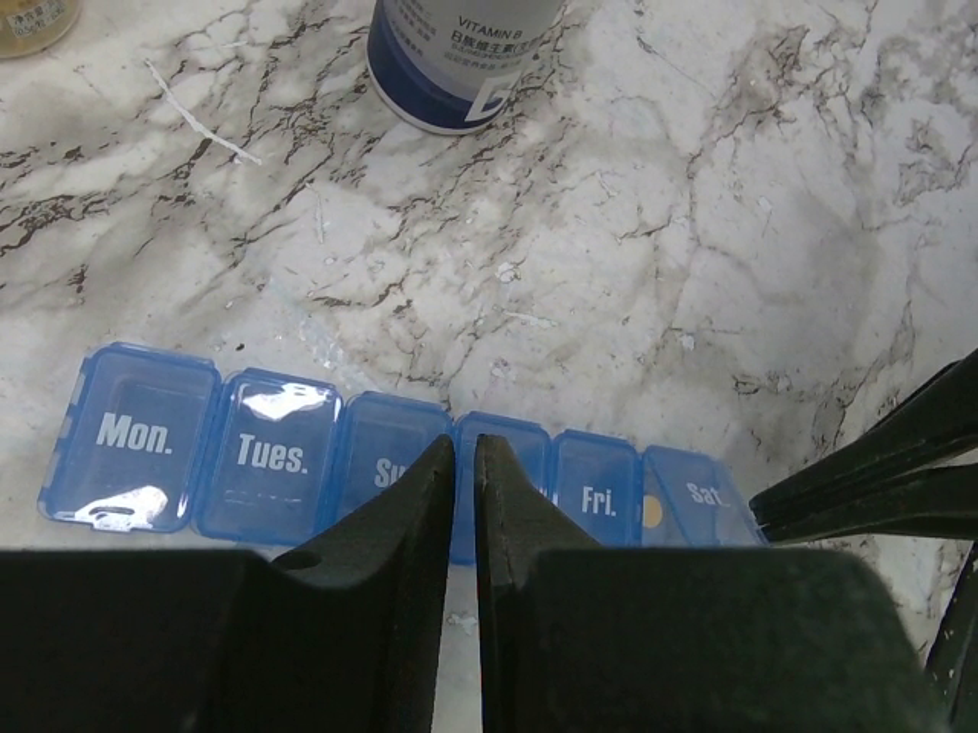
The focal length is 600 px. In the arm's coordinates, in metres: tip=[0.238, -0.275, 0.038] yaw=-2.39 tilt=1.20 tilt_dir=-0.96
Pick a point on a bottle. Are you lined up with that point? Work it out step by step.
Bottle: pixel (32, 37)
Going straight down, the gripper lands at: (456, 453)
Offset right in the image ≈ -0.115 m
Offset up in the image ≈ 0.106 m
Image right, in the arm's axes = (cos(yaw), sin(yaw)) = (cos(-2.39), sin(-2.39)) = (-0.731, -0.683)
Image up, in the arm's axes = (-sin(yaw), cos(yaw)) = (0.683, -0.731)
Move = offset right * image right + offset up * image up = -0.115 * (-0.731, -0.683) + 0.106 * (0.683, -0.731) = (0.156, 0.001) m
New position = tip + move = (0.238, -0.275) + (0.156, 0.001) = (0.394, -0.274) m
Length of the move = sqrt(0.156^2 + 0.001^2) = 0.156 m
Lined up (within 0.02 m)? 0.156 >= 0.02, so no
